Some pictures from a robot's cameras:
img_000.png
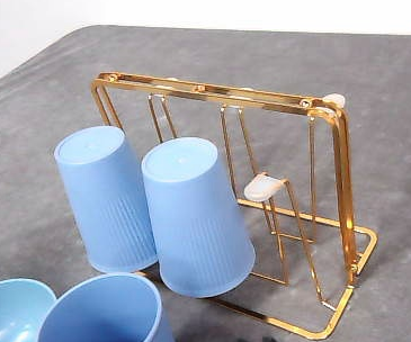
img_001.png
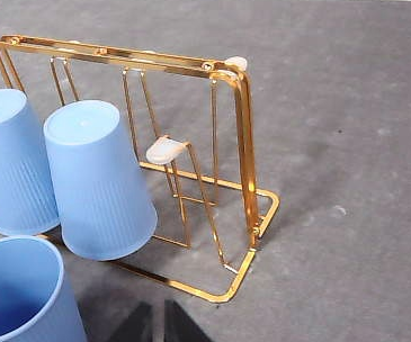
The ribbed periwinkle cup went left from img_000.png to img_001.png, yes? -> yes
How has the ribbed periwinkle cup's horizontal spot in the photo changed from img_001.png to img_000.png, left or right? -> right
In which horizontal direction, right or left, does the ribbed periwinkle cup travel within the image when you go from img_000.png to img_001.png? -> left
